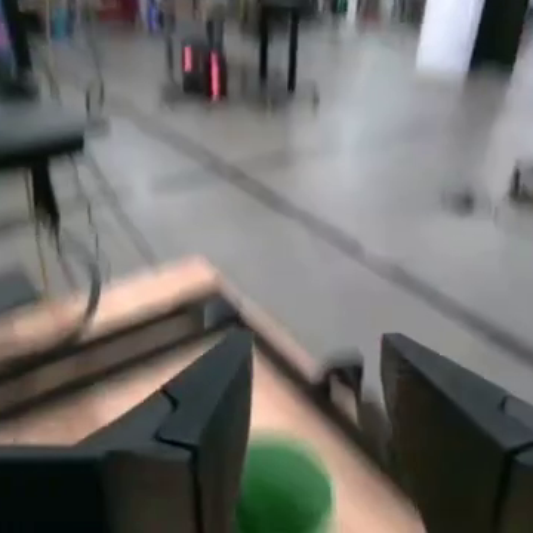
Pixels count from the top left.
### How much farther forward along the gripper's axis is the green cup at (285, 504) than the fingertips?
13.7 cm

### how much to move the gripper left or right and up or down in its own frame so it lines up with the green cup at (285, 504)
left 0.5 cm and down 19.1 cm

